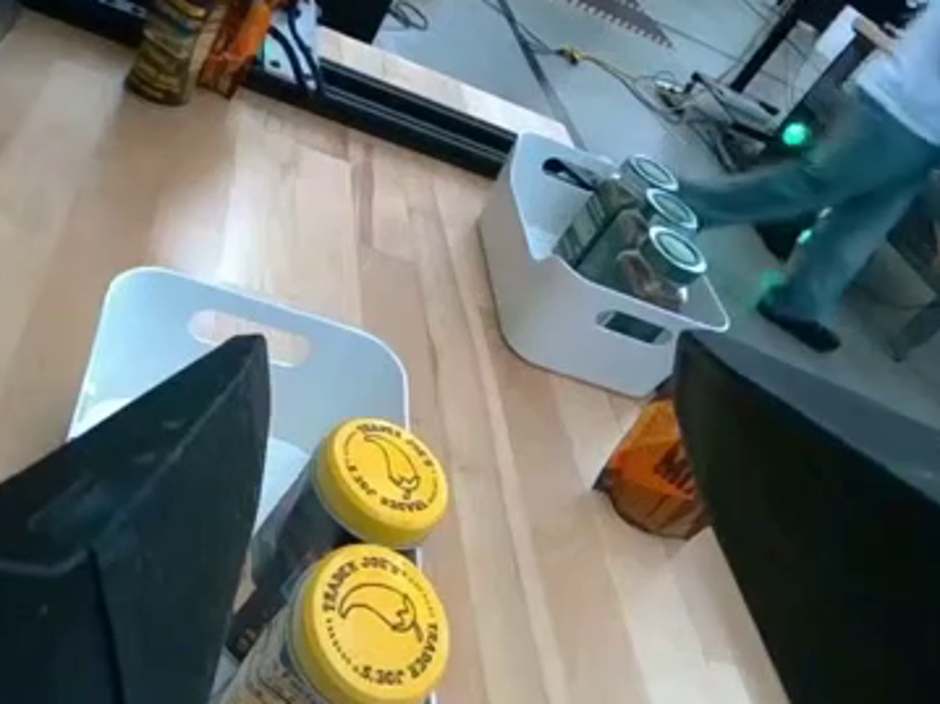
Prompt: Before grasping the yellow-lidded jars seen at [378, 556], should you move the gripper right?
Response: no

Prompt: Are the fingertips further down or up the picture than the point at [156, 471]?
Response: up

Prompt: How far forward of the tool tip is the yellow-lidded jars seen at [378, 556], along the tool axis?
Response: 0.117 m

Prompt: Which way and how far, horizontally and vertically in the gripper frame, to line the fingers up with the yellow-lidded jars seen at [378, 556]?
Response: left 0.011 m, down 0.132 m

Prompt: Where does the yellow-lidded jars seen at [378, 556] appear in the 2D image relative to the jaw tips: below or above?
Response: below

